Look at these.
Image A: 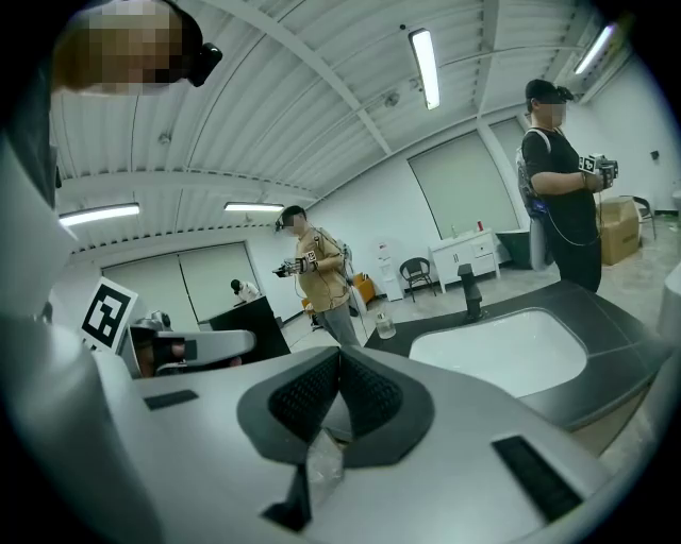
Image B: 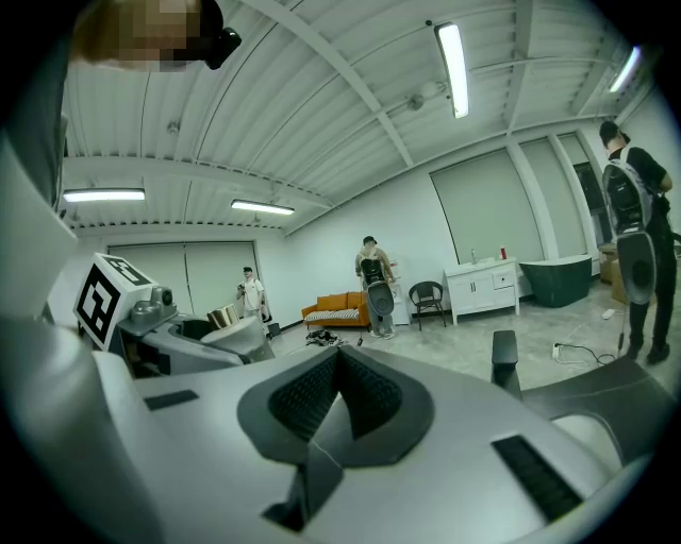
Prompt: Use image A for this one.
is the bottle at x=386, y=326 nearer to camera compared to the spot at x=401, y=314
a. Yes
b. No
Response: a

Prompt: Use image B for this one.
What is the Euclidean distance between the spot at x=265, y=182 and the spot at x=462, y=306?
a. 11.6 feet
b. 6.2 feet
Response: a

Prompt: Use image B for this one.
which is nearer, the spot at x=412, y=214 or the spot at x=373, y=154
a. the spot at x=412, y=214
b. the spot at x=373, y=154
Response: b

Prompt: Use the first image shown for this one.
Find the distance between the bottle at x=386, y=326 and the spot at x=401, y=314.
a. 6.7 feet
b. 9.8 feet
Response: a

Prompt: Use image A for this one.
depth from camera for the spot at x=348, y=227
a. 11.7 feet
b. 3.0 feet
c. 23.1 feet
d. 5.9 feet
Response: a

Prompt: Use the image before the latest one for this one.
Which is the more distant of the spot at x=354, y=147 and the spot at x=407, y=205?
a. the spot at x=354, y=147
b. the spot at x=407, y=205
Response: b

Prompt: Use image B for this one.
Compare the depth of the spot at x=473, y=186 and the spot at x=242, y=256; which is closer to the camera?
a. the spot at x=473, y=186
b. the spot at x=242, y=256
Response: a

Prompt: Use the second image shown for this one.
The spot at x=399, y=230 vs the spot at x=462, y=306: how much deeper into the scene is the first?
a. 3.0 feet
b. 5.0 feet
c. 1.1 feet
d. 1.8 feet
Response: a

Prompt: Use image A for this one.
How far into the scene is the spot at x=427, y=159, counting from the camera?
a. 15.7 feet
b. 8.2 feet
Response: b

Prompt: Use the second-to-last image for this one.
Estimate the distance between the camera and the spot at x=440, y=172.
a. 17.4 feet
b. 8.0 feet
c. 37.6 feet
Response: b

